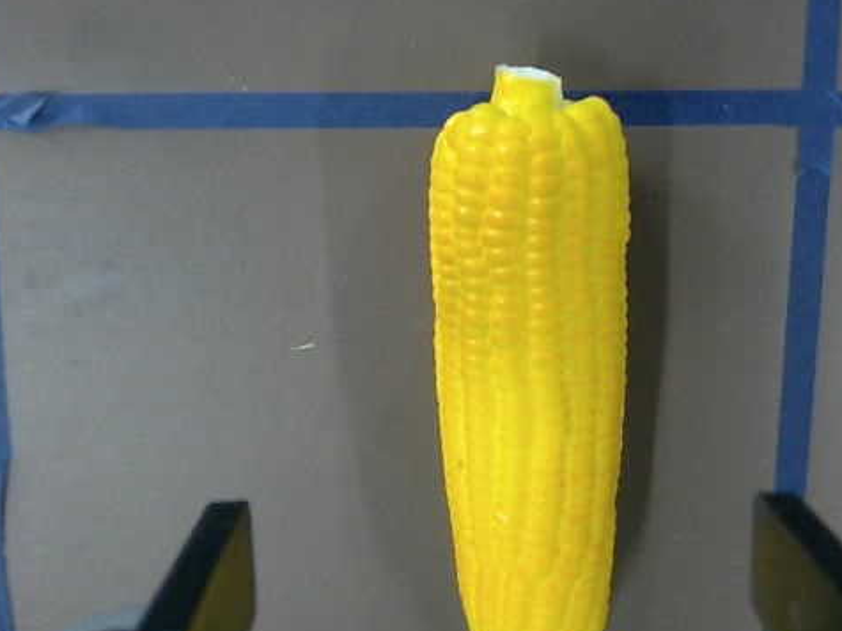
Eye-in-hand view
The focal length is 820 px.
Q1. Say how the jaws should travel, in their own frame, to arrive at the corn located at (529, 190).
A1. right: 0.009 meters, up: 0.061 meters, forward: 0.036 meters

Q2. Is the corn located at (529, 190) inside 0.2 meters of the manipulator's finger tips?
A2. yes

